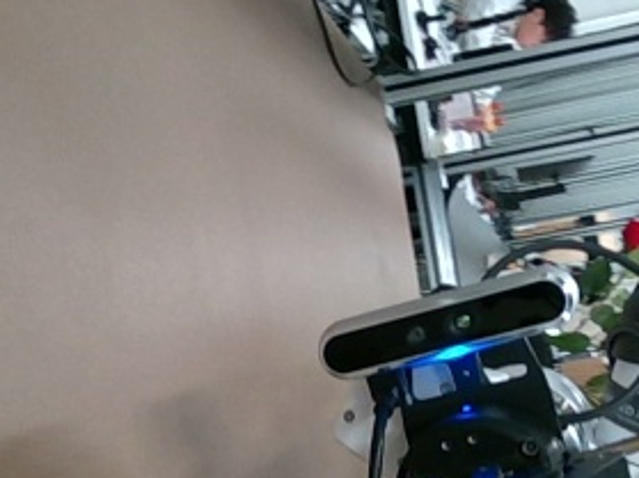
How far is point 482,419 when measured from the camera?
38.5 centimetres

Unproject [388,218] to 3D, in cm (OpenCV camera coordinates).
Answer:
(10.1, -2.8, 129.3)

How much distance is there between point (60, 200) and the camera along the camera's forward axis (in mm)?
429

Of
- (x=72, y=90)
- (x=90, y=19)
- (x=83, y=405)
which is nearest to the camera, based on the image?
(x=83, y=405)

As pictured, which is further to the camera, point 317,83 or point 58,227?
point 317,83

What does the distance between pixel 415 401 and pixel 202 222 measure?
0.748ft

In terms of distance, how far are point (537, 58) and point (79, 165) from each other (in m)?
1.047

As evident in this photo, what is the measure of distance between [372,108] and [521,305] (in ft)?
3.160

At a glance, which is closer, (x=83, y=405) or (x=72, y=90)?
(x=83, y=405)

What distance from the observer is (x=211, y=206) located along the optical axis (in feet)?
2.019

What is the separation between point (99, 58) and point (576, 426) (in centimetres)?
31.4

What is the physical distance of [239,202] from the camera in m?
0.671

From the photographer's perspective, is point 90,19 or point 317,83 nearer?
point 90,19

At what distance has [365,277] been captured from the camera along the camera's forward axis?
105.6 centimetres

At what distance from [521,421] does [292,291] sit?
0.389 metres

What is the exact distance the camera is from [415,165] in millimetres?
1954

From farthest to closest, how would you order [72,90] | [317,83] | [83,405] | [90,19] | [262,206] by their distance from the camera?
[317,83]
[262,206]
[90,19]
[72,90]
[83,405]

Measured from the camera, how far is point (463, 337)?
39.7 cm

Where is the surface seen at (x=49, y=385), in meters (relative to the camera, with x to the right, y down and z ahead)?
(-0.114, 0.063, 0.384)

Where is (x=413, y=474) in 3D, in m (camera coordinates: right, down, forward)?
(0.043, 0.108, 0.395)

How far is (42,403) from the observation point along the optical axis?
1.237 ft

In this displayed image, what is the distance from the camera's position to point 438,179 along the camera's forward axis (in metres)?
1.985

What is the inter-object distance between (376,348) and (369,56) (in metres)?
1.036
